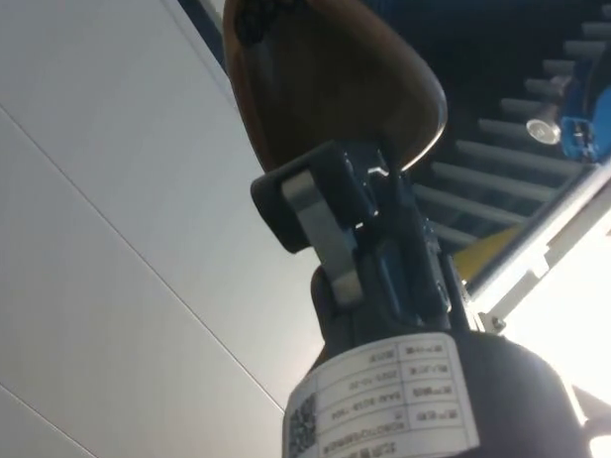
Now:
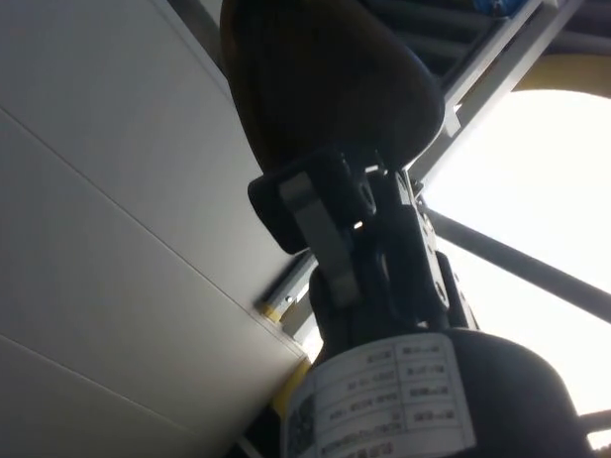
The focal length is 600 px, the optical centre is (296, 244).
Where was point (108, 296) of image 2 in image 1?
[173, 407]
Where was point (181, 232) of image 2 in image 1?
[253, 348]
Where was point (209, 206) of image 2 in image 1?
[283, 324]
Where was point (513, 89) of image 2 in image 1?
[605, 235]
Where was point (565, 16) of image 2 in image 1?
out of view
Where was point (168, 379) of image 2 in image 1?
out of view
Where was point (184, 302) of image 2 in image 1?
[247, 422]
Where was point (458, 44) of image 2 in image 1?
[546, 188]
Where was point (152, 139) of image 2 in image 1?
[235, 254]
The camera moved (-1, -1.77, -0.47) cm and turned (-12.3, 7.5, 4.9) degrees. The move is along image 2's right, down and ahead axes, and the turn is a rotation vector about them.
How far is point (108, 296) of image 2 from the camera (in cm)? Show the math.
In image 1: (173, 407)
Lens distortion: small
Without the rotation = (173, 407) rotated by (12.3, -7.5, -4.9) degrees = (103, 291)
Parallax in x = 103 − 108 = -5 px, too small to triangulate
Estimated depth ≈ 153.9 cm
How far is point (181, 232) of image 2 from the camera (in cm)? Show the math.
In image 1: (253, 348)
Lens distortion: small
Without the rotation = (253, 348) rotated by (12.3, -7.5, -4.9) degrees = (177, 225)
Parallax in y = 225 − 232 = -7 px, too small to triangulate
Estimated depth ≈ 160.7 cm
